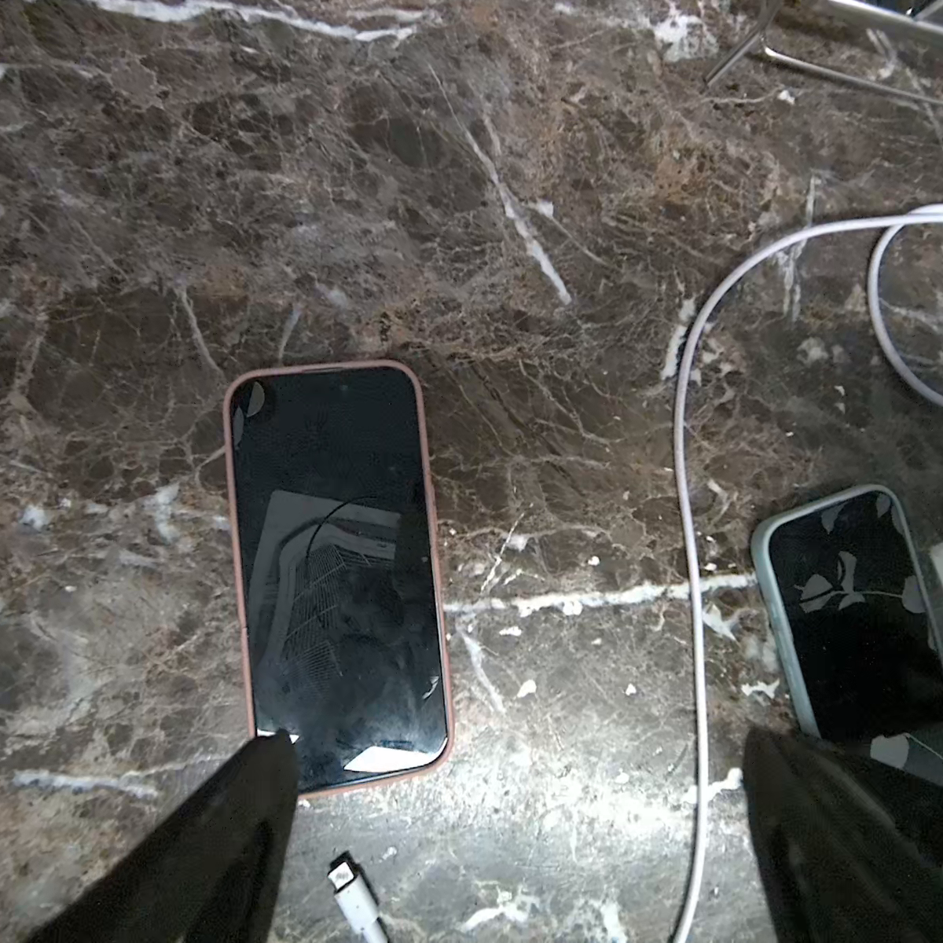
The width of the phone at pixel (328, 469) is 7.3 cm.
